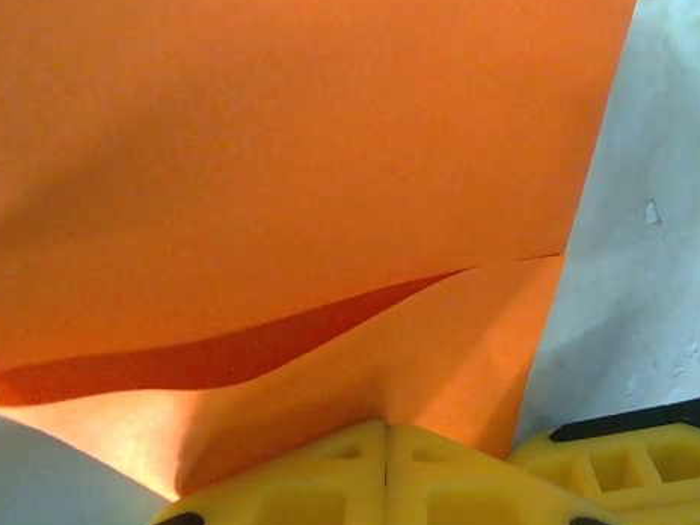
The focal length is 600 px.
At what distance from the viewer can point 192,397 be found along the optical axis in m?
0.070

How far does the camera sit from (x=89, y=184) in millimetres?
56

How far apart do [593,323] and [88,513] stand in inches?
4.42

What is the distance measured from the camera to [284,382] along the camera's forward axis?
7.9 centimetres

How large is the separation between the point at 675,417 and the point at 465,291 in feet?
0.193

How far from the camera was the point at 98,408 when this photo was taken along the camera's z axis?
0.208 feet

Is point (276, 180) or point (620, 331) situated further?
point (620, 331)

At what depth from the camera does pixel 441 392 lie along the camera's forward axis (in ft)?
0.335

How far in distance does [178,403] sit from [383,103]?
0.044m

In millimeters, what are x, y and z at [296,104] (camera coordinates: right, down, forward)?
(-6, -18, 67)

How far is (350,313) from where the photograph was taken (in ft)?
0.272

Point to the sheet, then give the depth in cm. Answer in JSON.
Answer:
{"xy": [287, 97], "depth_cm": 6.6}

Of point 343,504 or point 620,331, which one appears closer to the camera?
point 343,504

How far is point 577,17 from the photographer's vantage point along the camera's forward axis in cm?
9.5

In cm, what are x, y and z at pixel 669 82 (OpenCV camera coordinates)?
(7.1, -4.0, 12.7)

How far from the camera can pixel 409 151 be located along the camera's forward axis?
0.264 ft

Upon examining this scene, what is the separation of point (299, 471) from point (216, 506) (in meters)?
0.012
